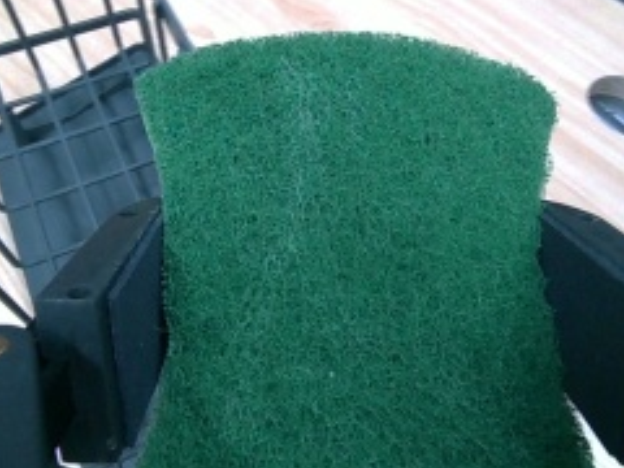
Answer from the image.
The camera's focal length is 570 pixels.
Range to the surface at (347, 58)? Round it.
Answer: Approximately 0.09 meters.
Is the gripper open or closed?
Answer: Open, with its jaws apart around an object
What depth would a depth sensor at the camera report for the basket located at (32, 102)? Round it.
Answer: Looks like 0.25 meters.
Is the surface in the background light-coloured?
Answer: Yes, the surface in the background is a pale wood colour.
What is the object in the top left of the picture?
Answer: A dark wire basket
